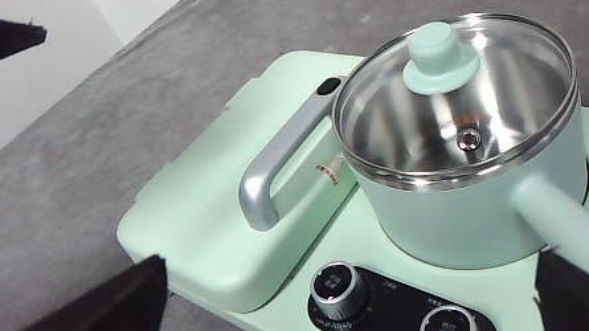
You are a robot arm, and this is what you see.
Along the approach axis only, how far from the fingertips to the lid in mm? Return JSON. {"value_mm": 260}
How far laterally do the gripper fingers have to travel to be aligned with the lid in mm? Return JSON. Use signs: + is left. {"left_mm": -76}
